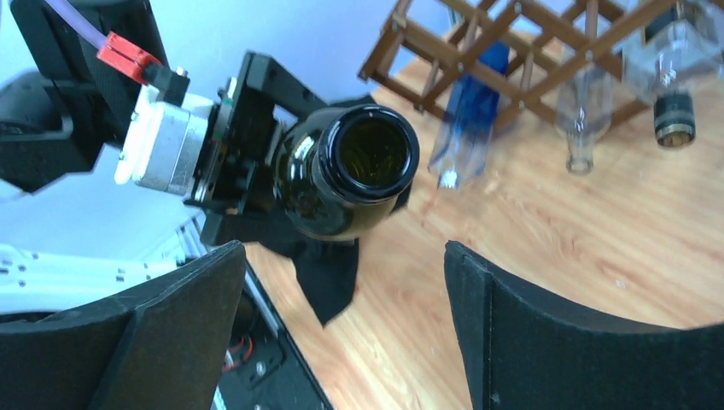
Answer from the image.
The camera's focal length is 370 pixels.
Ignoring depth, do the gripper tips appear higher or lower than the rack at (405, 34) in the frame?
Lower.
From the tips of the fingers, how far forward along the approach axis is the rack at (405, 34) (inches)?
16.1
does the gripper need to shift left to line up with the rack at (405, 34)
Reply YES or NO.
NO.
